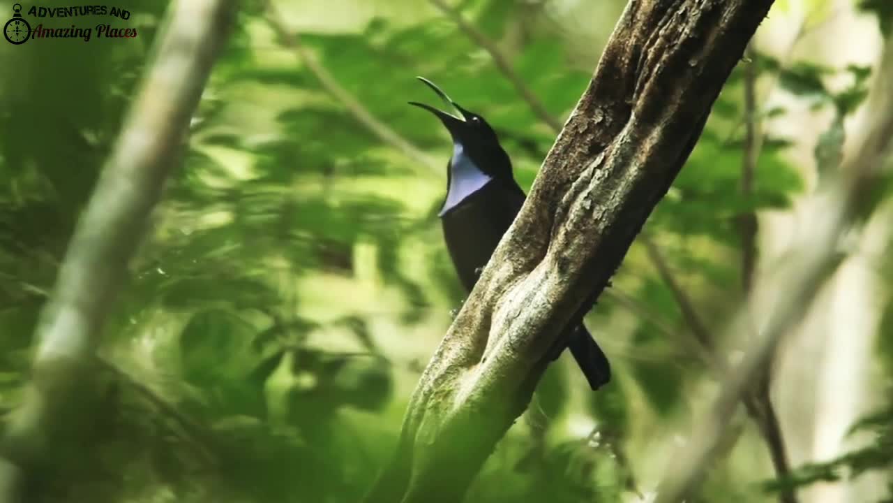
I need the length of the black bird seen at (492, 214). Measure in m.
Approximately 0.29 m.
width check, the black bird seen at (492, 214) vs 0.17 m: is it wider
No.
